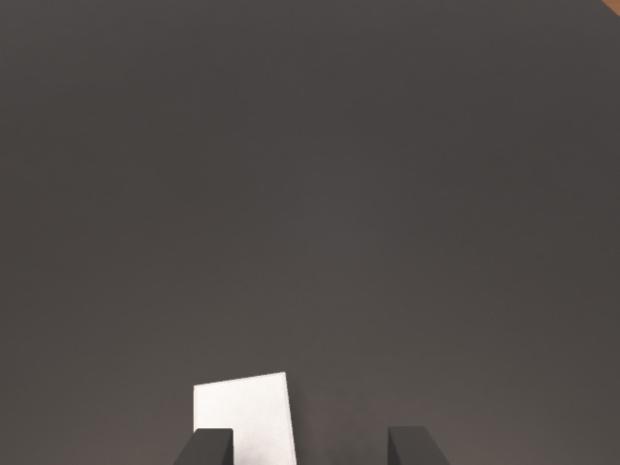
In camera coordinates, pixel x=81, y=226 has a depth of 0.263 m.
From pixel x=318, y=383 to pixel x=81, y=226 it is 0.164 m.
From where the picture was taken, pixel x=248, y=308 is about 0.229 m away.
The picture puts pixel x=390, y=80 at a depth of 0.353 m.
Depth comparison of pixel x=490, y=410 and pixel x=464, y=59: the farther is pixel x=464, y=59.
